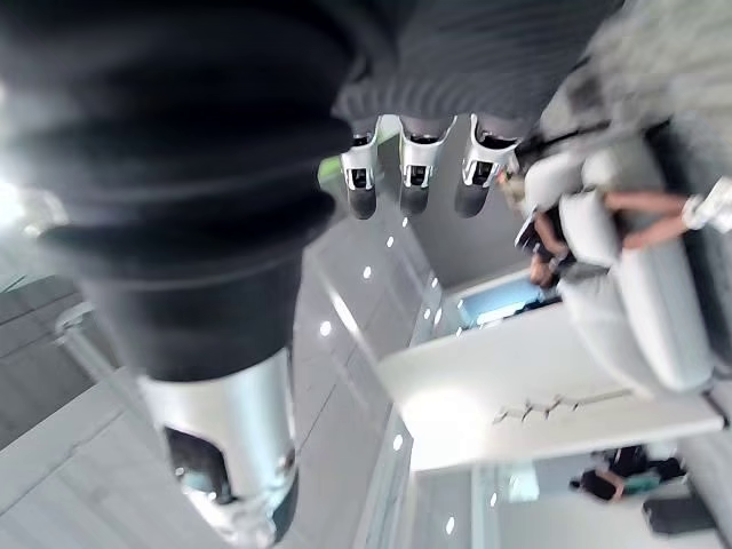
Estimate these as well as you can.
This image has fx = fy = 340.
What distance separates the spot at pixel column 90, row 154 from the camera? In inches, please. Close to 1.6 inches.
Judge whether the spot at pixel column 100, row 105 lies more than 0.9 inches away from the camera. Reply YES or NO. YES
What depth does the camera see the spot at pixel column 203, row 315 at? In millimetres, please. Maybe 54 millimetres.
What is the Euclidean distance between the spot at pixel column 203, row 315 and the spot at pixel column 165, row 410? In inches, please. Just about 0.9 inches.
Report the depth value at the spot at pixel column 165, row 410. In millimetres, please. Maybe 63 millimetres.
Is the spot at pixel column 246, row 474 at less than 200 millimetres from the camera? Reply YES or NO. YES
